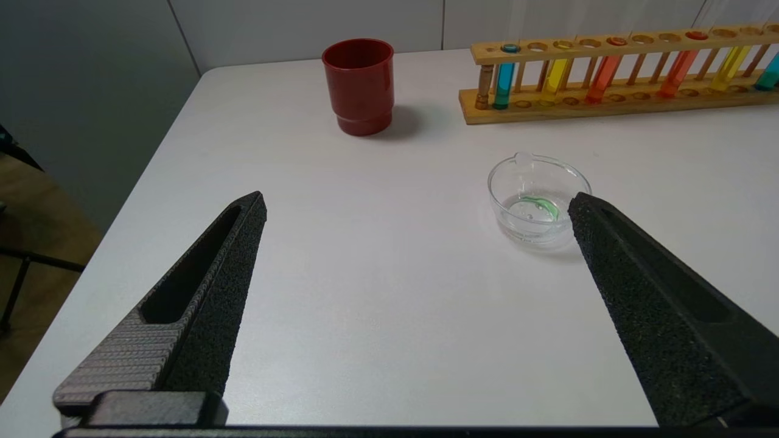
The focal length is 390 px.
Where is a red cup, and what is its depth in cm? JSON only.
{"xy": [358, 58], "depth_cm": 48.4}
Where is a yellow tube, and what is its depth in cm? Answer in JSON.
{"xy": [728, 69], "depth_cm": 46.6}
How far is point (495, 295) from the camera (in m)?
0.323
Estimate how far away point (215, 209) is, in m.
0.412
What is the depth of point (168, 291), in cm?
8.3
